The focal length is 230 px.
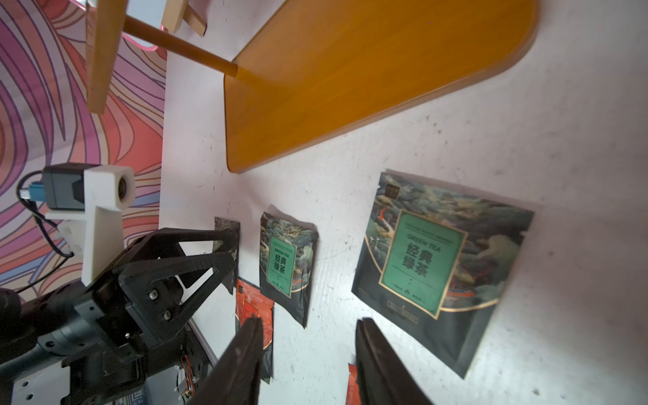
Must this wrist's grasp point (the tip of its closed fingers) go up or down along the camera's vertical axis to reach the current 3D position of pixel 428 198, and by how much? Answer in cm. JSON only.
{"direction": "up", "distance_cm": 5.3}

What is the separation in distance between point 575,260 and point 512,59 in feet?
0.298

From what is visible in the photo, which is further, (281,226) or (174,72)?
(174,72)

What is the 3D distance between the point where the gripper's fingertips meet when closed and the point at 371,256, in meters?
0.084

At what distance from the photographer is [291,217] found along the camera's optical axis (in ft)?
0.759

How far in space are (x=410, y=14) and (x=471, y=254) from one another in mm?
138

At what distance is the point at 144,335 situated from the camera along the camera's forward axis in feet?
0.608

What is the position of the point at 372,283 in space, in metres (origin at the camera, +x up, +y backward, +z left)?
(-0.055, -0.166, -0.043)

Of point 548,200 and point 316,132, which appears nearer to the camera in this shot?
point 548,200

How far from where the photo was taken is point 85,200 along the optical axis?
0.564 feet

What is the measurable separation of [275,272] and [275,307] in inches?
1.59

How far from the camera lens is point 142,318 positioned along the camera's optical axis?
0.179m

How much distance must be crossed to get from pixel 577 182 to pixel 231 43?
0.376m

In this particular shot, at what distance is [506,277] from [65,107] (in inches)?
29.96

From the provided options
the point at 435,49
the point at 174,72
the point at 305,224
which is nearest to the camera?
the point at 435,49

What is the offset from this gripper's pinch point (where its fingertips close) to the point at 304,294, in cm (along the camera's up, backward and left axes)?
(-3.0, -11.9, 0.9)

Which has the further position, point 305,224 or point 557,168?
point 305,224

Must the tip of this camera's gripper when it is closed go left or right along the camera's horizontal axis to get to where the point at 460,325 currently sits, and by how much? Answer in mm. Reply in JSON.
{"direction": "right", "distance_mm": 83}

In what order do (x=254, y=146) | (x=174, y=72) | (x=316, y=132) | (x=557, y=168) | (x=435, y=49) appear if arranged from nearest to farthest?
(x=557, y=168) < (x=435, y=49) < (x=316, y=132) < (x=254, y=146) < (x=174, y=72)

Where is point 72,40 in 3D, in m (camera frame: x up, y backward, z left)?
(0.317, -0.473, 0.503)

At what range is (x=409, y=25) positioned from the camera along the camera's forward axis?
0.140 metres

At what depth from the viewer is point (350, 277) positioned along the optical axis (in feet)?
0.594

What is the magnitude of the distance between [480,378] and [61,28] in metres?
0.808

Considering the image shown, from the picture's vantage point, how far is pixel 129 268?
0.175 m

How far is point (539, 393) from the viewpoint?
107 millimetres

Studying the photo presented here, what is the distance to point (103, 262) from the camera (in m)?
0.186

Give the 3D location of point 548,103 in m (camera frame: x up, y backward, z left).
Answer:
(0.043, -0.105, -0.109)
